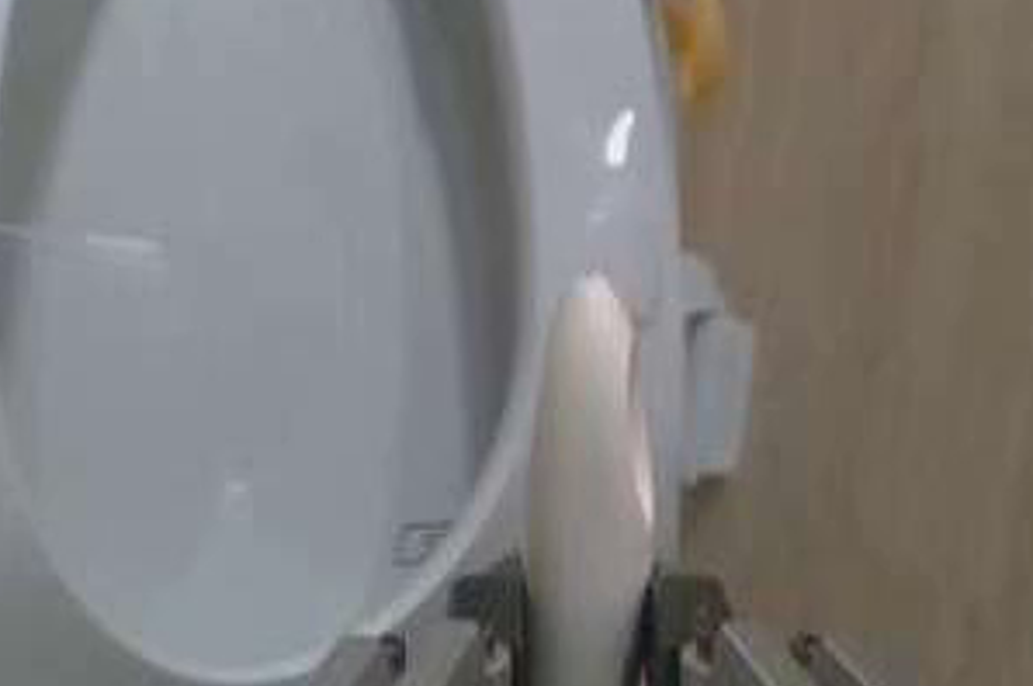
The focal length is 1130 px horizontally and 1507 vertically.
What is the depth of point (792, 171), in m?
0.87
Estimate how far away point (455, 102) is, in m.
0.49
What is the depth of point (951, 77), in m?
0.76
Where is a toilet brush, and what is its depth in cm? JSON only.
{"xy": [597, 497], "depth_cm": 17.4}
